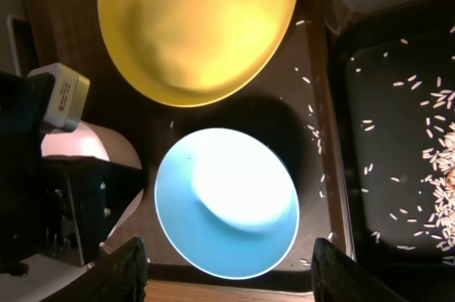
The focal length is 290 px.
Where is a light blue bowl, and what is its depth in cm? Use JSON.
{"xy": [235, 250], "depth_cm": 24.9}
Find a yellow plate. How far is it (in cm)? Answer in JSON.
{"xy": [191, 48], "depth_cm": 25.6}
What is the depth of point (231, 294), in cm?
28.6
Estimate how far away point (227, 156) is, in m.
0.256
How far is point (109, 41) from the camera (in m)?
0.267
